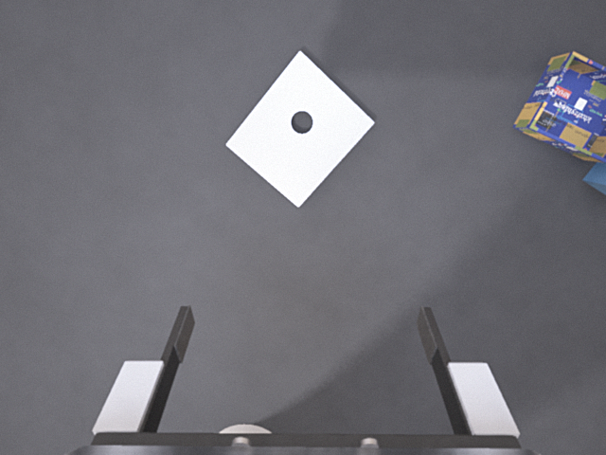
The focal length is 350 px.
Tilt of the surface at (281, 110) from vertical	90°
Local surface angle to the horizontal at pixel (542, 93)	90°
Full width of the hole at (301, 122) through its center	2.0 centimeters
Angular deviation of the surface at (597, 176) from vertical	0°
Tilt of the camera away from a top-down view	17°
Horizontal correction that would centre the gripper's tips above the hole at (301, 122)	7.9 centimeters
